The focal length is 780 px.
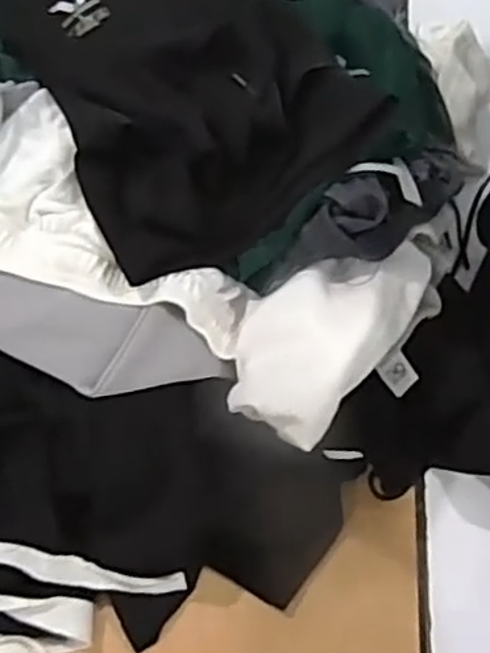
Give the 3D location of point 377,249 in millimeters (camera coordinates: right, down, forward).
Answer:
(102, -60, 597)

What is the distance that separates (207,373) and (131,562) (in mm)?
146

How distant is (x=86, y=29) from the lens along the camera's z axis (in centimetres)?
68.1

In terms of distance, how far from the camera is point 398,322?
0.584m

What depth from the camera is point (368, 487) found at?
2.052 feet

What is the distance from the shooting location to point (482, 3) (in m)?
0.986

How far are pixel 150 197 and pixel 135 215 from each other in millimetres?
18

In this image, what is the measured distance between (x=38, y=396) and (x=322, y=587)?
0.252 m

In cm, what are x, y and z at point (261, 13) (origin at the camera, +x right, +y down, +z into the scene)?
(1.5, -27.9, 67.9)

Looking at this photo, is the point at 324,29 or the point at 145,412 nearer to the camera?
the point at 145,412

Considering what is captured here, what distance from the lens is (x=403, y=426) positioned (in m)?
0.631

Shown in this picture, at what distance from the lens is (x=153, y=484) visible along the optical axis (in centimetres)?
56.6

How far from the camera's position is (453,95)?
789mm

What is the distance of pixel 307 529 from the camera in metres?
0.589

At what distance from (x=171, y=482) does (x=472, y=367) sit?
255 mm

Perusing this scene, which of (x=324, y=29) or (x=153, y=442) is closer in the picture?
(x=153, y=442)

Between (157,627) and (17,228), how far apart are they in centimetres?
31.0

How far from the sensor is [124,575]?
0.574m

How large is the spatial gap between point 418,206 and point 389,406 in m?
0.169

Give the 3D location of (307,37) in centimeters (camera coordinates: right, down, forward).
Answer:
(5.6, -25.9, 68.3)
